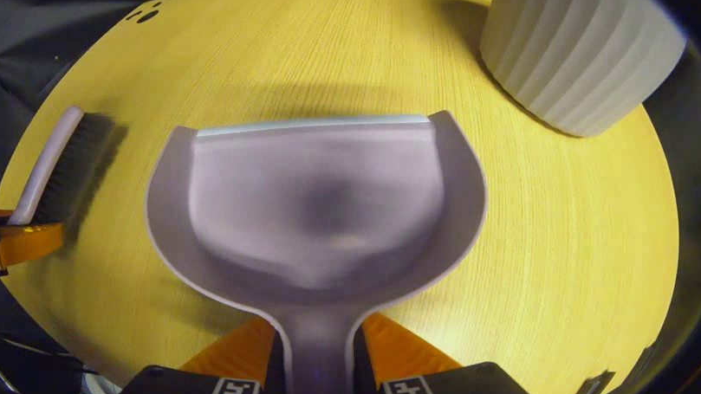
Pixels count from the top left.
Point (149, 132) is more remote from the camera than point (422, 156) by 58mm.
Point (210, 148) sits 178mm from the camera.
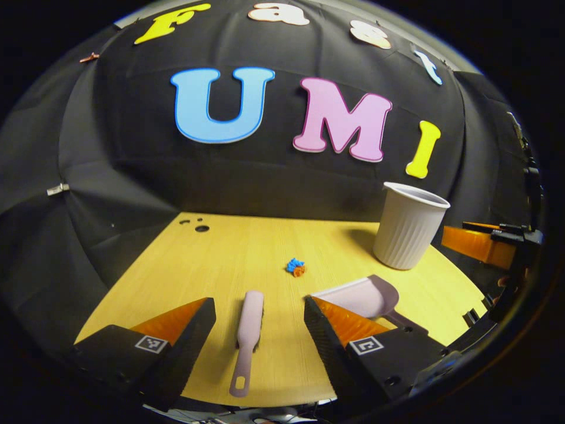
Point (362, 224) is more remote from the camera than point (332, 239) by 158mm.
Point (190, 101) sits 441mm from the camera.
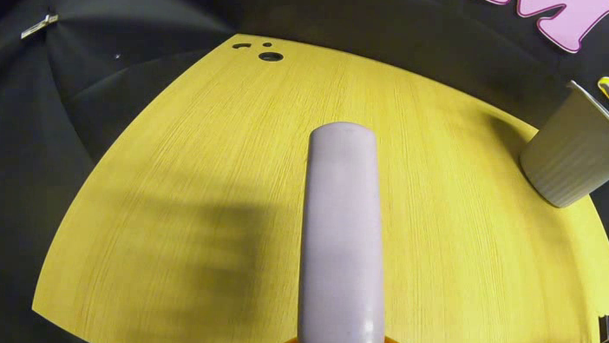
Point (267, 23) is more remote from the camera than point (288, 275) by 334mm.
Point (317, 304) sits 98mm from the camera.
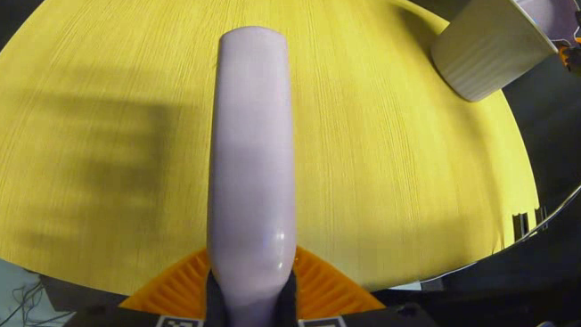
Point (53, 184) is more remote from the camera than point (282, 206) by 86mm.
Point (293, 294) sits 99mm from the camera.
